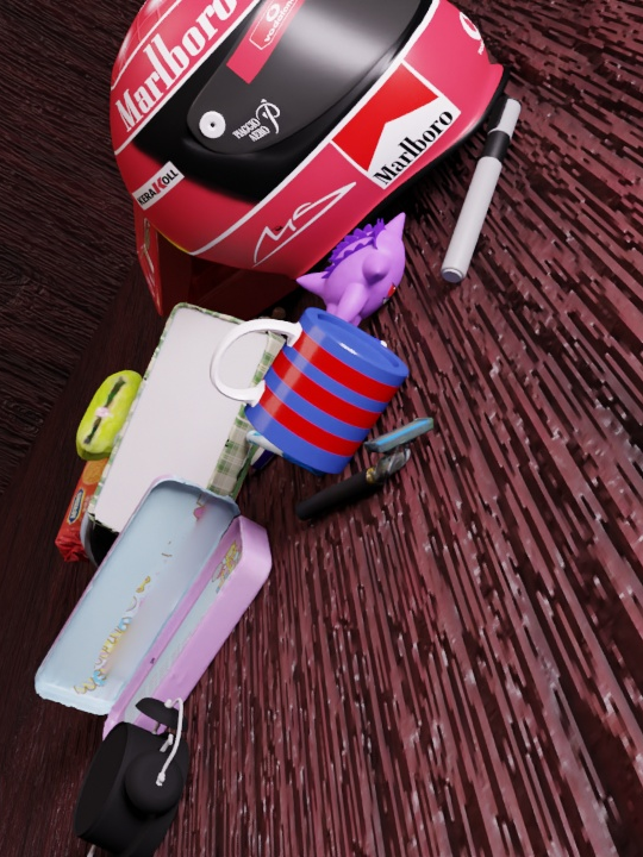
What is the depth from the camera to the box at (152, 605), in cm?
79.2
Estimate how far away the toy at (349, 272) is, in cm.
77.8
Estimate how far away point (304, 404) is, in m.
0.796
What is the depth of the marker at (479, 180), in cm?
69.1
